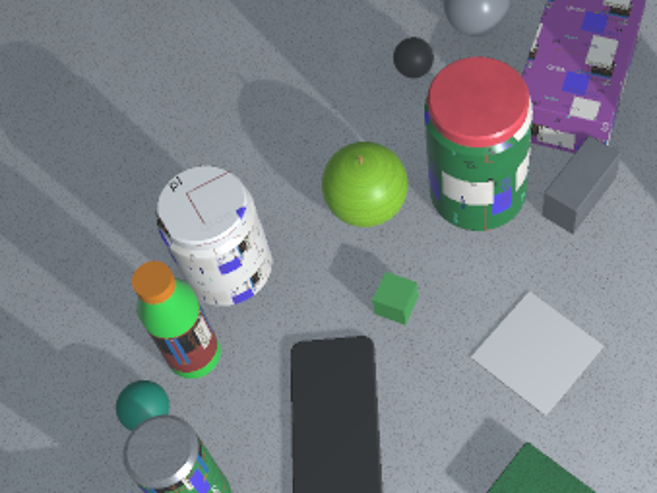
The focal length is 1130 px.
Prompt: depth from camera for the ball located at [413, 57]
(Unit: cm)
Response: ~107.2 cm.

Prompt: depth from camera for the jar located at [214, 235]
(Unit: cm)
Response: ~91.1 cm.

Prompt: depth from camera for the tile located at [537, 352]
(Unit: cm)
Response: ~95.3 cm.

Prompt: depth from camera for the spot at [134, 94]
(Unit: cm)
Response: ~113.3 cm.

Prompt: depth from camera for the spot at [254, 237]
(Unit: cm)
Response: ~95.0 cm.

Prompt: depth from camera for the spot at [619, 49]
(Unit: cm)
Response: ~102.1 cm.

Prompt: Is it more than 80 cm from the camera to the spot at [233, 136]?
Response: Yes.

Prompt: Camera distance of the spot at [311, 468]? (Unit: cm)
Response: ~92.5 cm.

